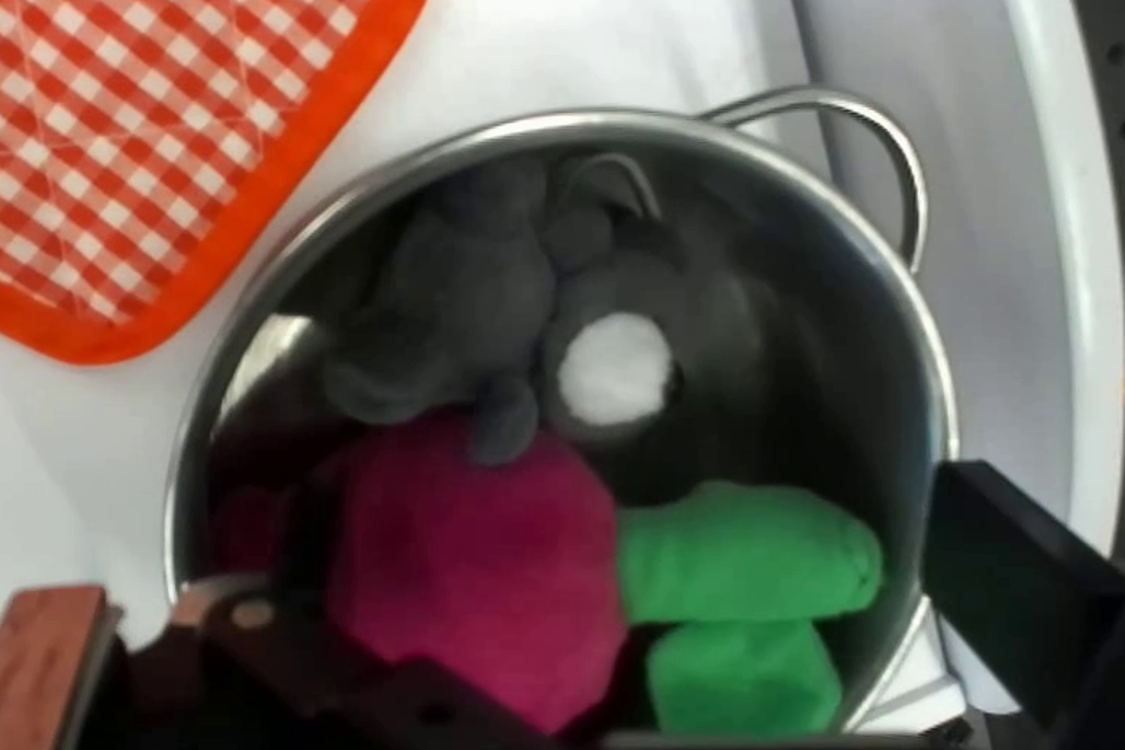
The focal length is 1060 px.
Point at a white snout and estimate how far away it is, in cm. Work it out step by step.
Position in the image: (613, 369)
Edge pixels: (558, 369), (672, 369)
Span in pixels = 672 - 558 = 114 px
Real span ≈ 2.0 cm
Depth = focal length · real span / span in pixels = 1060 · 2.0 / 114 = 18.6 cm
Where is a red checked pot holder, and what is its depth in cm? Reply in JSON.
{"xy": [34, 89], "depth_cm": 18.2}
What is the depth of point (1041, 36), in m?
0.154
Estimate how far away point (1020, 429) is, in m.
0.191
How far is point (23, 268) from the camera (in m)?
0.189
